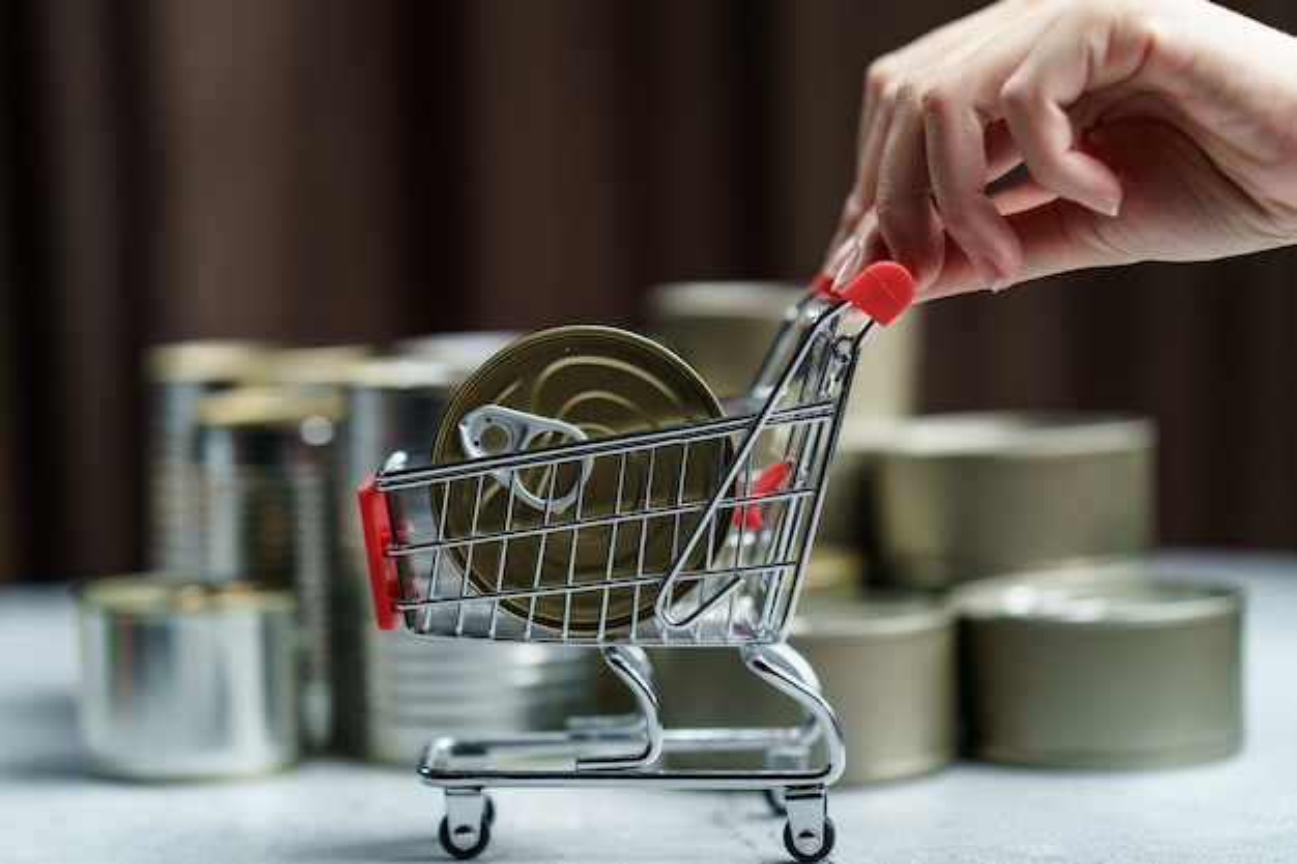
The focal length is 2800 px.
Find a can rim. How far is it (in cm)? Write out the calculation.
Position in the image: (1103, 603)
Opposite edges: (962, 606), (1242, 601)
Size in the image = √((1242 − 962)² + (606 − 601)²) = 280 px
Physical size ≈ 9.1 cm
Distance = focal length × physical size / size in the image = 2800 × 9.1 / 280 = 91.0 cm
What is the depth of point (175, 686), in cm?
87.5
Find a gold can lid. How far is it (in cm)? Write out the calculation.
Position in the image: (599, 411)
Opposite edges: (545, 624), (618, 328)
Size in the image = √((618 − 545)² + (624 − 328)²) = 305 px
Physical size ≈ 8.2 cm
Distance = focal length × physical size / size in the image = 2800 × 8.2 / 305 = 75.3 cm
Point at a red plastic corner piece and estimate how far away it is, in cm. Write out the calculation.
Position in the image: (380, 554)
Opposite edges: (369, 475), (388, 628)
Size in the image = √((388 − 369)² + (628 − 475)²) = 154 px
Physical size ≈ 4.2 cm
Distance = focal length × physical size / size in the image = 2800 × 4.2 / 154 = 76.4 cm
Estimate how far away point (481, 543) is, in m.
0.755
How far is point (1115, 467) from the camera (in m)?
0.957
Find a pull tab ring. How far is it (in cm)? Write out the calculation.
Position in the image: (516, 442)
Opposite edges: (469, 413), (581, 490)
Size in the image = √((581 − 469)² + (490 − 413)²) = 136 px
Physical size ≈ 3.6 cm
Distance = focal length × physical size / size in the image = 2800 × 3.6 / 136 = 74.1 cm
